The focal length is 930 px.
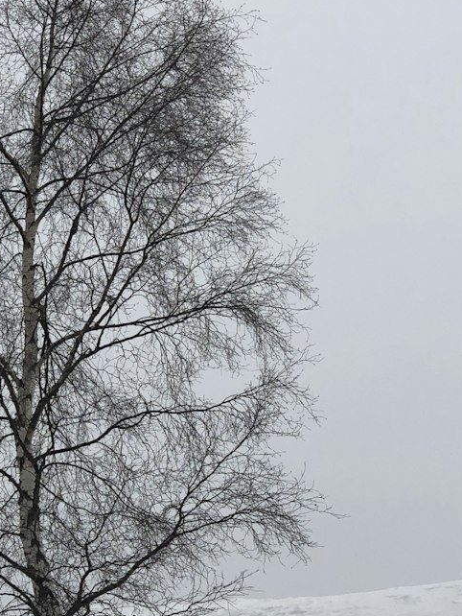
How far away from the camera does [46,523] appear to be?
29.8 ft

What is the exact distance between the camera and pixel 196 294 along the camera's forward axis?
9663 millimetres

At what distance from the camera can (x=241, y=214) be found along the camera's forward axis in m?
10.0

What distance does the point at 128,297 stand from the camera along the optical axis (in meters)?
9.80

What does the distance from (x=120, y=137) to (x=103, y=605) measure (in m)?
4.83

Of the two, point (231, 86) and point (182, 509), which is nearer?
point (182, 509)

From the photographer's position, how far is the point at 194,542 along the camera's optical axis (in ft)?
28.2

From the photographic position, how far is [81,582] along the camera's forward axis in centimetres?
820

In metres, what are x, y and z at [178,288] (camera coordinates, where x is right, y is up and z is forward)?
(-0.54, 0.20, 9.74)

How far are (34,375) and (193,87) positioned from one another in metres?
3.54

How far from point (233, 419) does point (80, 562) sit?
201cm

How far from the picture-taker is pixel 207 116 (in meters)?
10.4

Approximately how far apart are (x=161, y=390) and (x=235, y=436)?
3.56 ft

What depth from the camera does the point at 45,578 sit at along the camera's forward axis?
8.57 m

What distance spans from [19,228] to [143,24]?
265 cm

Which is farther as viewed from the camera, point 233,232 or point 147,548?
point 233,232

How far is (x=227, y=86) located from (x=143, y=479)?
4473 mm

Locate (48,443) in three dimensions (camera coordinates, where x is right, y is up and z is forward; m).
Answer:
(-1.98, -1.48, 10.10)

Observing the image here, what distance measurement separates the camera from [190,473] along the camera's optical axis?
871 centimetres

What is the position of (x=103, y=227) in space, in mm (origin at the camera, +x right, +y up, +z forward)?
(-1413, 873, 10485)
